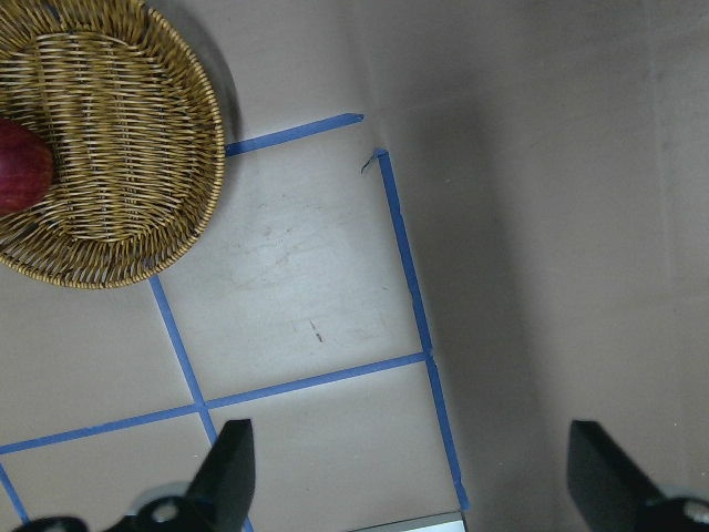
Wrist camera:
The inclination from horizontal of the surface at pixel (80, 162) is 2 deg.
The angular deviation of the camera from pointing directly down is 15 deg.
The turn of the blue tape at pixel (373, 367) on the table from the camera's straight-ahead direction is 74 deg.
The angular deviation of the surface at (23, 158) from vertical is 25 deg.
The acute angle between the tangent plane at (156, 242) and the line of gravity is 50 deg.
